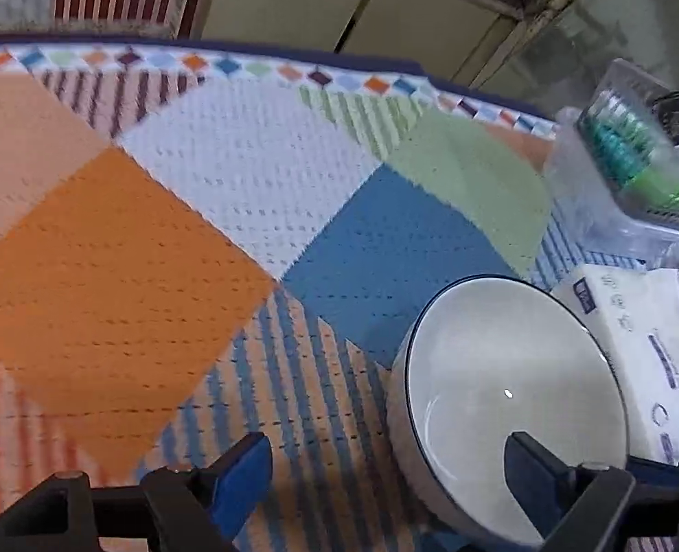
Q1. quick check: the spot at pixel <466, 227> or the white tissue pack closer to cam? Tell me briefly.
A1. Closer: the white tissue pack

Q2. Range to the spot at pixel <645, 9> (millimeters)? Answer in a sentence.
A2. The depth is 680 mm.

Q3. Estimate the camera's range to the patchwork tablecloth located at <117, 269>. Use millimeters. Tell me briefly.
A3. Roughly 226 mm from the viewpoint.

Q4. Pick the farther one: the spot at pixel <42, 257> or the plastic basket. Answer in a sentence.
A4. The plastic basket is the more distant one.

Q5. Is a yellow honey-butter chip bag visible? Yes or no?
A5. No

